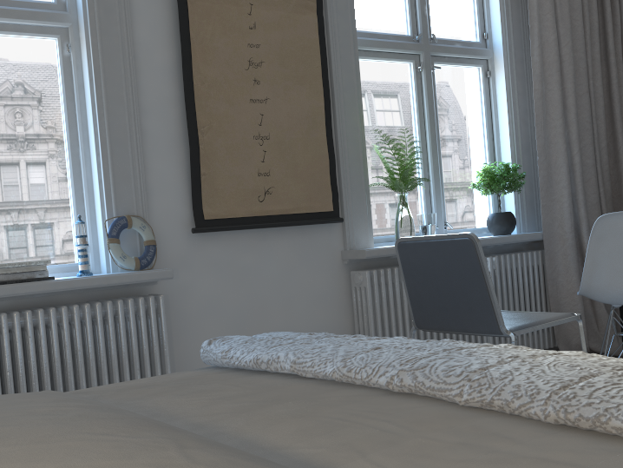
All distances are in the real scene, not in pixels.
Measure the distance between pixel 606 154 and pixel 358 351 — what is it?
353 centimetres

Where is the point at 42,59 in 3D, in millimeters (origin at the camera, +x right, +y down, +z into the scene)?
(-1073, -697, 3052)

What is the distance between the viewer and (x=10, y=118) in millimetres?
2966

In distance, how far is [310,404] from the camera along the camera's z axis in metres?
1.19

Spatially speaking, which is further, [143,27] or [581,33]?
[581,33]

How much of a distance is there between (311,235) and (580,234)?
1627 millimetres

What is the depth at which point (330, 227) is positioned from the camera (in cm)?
366

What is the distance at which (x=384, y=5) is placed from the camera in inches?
161

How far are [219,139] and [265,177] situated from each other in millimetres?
278

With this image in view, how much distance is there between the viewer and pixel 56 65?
3.08m

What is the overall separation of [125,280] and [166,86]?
87 cm

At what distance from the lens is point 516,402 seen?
101cm

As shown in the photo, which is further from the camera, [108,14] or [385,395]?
[108,14]

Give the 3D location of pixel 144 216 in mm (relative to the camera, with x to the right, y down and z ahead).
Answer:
(-680, -71, 3104)

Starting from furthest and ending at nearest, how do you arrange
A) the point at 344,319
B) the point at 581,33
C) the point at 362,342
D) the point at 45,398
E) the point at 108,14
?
1. the point at 581,33
2. the point at 344,319
3. the point at 108,14
4. the point at 362,342
5. the point at 45,398

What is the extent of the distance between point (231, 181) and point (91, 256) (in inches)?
26.8

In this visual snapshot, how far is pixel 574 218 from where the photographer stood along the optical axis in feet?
14.2

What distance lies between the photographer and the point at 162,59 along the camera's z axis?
127 inches

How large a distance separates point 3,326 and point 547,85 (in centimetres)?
308

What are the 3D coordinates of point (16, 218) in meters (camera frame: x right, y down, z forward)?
(-1.15, -0.06, 2.95)

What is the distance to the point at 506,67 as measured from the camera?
442 centimetres

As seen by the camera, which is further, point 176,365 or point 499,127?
point 499,127

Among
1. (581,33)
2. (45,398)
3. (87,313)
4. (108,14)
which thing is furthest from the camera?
(581,33)
